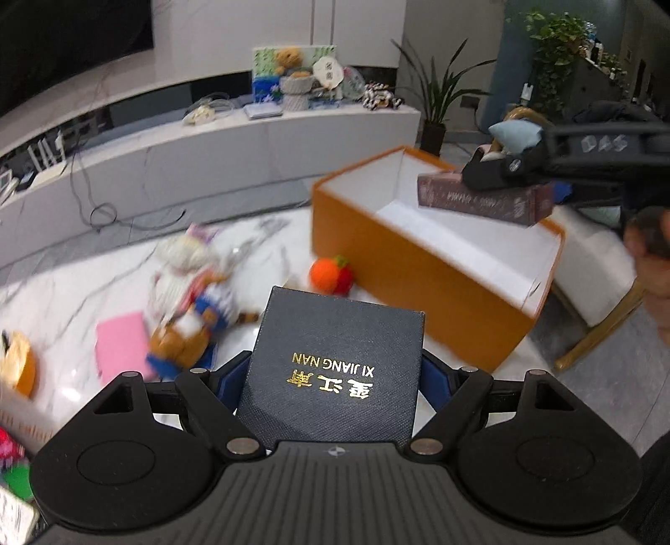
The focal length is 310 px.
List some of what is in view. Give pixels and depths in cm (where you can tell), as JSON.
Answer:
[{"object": "orange-and-red soft toy", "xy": [330, 274], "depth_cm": 37.6}, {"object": "plush toy", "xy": [187, 293], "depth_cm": 33.5}, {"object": "marble table", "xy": [62, 293]}, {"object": "navy box", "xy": [336, 368], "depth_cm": 11.9}, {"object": "orange bin", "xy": [418, 268], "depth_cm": 31.2}]

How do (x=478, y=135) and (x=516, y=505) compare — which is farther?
(x=478, y=135)

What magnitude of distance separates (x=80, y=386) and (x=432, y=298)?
1.471 ft

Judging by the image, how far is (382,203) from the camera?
540 millimetres

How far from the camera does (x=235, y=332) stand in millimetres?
364

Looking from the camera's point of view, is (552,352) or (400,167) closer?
(400,167)

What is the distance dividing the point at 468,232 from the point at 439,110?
1.339m

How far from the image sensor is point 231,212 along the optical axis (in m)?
1.214

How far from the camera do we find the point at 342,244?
38.0cm

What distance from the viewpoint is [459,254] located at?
0.466 metres

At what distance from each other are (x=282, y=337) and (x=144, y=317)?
1.051ft

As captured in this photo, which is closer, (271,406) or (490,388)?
(490,388)

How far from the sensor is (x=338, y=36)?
3.818 feet

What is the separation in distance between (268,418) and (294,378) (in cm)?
1.9

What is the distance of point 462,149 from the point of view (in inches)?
72.34

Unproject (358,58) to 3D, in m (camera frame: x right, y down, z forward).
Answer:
(0.115, -1.121, 1.286)

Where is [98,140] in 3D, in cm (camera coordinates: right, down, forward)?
(-113.4, -67.0, 105.4)

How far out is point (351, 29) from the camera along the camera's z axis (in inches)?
45.18
